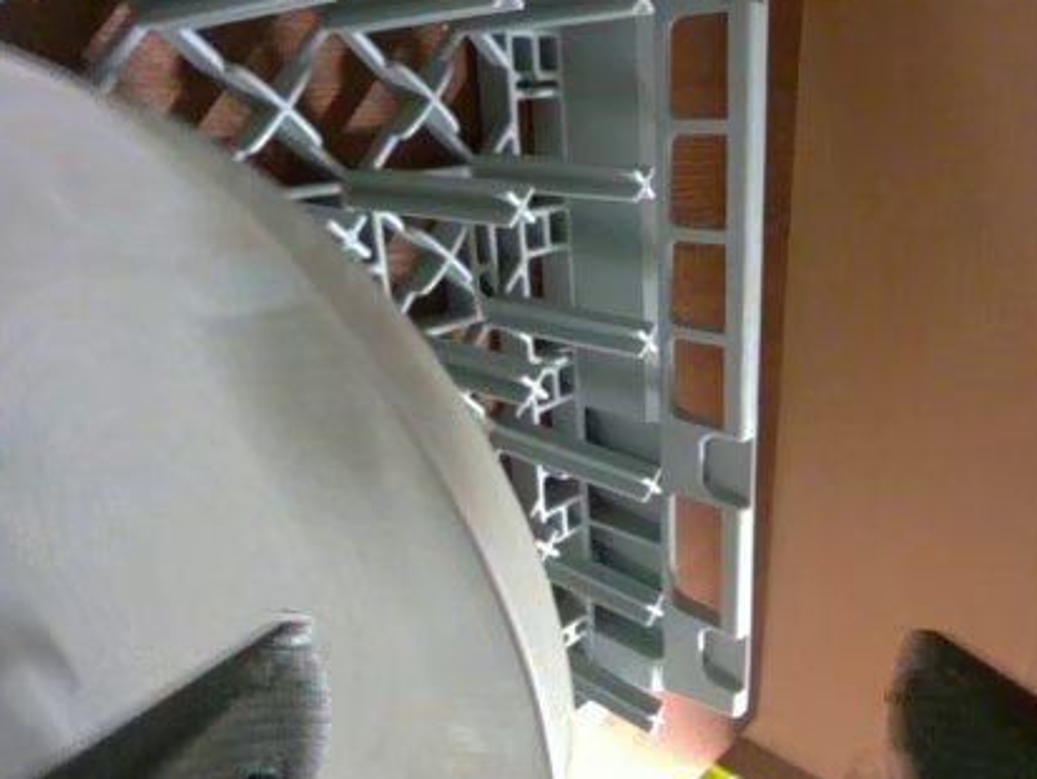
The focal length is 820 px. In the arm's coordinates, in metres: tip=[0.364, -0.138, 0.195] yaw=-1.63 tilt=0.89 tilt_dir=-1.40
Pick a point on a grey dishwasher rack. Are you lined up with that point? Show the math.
Grey dishwasher rack: pixel (716, 300)
Going straight down, the gripper lands at: (47, 384)
Error right in the image ~ 0.205 m
Error up in the image ~ 0.005 m
Image right, in the arm's axes = (cos(yaw), sin(yaw)) = (cos(-1.63), sin(-1.63)) = (-0.059, -0.998)
Image up, in the arm's axes = (-sin(yaw), cos(yaw)) = (0.998, -0.059)
Move = error right * image right + error up * image up = 0.205 * (-0.059, -0.998) + 0.005 * (0.998, -0.059) = (-0.007, -0.205) m
Target = tip + move = (0.364, -0.138) + (-0.007, -0.205) = (0.357, -0.343) m
Distance to move = sqrt((-0.007)**2 + (-0.205)**2) = 0.205 m
Lined up (within 0.02 m)? 0.205 >= 0.02, so no
